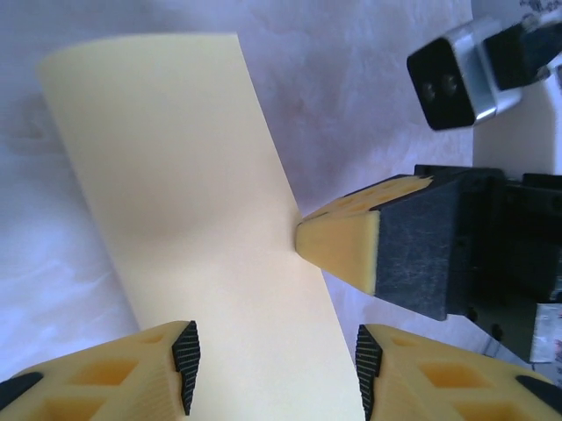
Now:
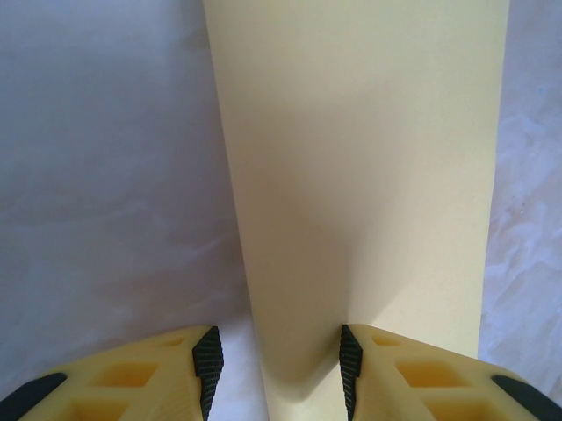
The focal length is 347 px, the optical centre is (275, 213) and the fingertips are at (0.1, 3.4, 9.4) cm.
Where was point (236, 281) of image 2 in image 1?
[119, 299]
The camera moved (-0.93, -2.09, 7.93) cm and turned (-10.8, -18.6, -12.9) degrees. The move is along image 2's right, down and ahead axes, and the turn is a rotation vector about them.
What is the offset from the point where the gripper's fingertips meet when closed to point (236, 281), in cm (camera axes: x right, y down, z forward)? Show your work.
In image 1: (119, 299)
Lens distortion: small
With the camera's turn undone = (119, 299) rotated by (10.8, 18.6, 12.9) degrees = (236, 207)
Parallax in y = 207 - 281 = -74 px
Pixels from centre = 207 - 213 = -6 px
Depth = (focal length * move down - pixels from centre * move ahead) / parallax = (347 * (-2.09) - (-6) * 7.93) / (-74) = (-725.23 - (-47.58)) / (-74) = -677.65 / (-74) = 9.2 cm
Right of the camera = (x - centre x) * depth / focal length = (236 - 275) * 9.2 / 347 = -1.0 cm
Down from the camera = (y - centre y) * depth / focal length = (281 - 213) * 9.2 / 347 = 1.8 cm
From the fingertips = (right, down, depth) - fingertips = (-1.0, 1.8, 9.2) - (0.1, 3.4, 9.4) = (-1.1, -1.6, -0.2) cm
Between the fingers? maybe
